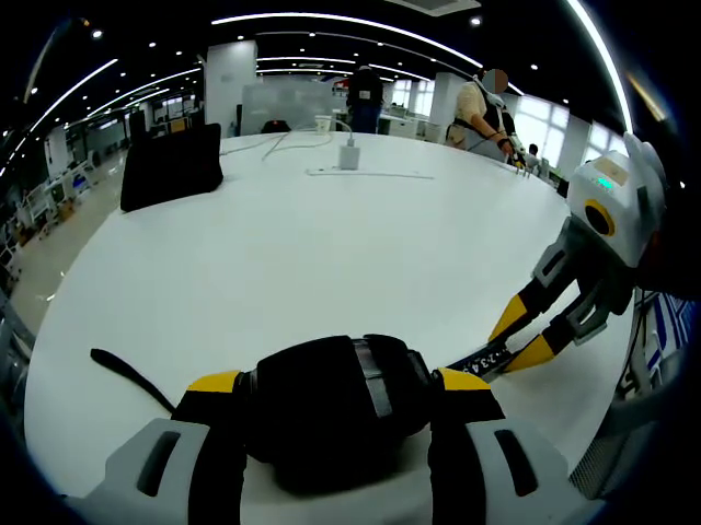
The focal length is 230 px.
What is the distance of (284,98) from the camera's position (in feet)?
2.829

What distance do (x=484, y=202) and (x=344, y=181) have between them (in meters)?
0.324

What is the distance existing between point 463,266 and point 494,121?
1.479m

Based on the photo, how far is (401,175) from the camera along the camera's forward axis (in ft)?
1.619

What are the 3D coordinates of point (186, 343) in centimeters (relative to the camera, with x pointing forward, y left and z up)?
(14.5, 12.6, -6.2)

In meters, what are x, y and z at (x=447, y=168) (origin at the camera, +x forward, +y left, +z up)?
(0.623, -0.318, 0.302)

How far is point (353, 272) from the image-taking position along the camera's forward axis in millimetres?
232

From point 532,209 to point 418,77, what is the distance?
649.8cm

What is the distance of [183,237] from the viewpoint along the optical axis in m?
0.248

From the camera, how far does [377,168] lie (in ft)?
1.672

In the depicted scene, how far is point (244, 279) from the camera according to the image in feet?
0.680

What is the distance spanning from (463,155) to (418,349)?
1090 mm

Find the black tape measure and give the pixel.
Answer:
[334, 406]

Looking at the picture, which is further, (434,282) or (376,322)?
(434,282)

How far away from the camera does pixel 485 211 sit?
409mm

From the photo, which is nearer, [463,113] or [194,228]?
[194,228]

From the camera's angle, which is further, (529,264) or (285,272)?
(529,264)

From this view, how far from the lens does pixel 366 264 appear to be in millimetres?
245
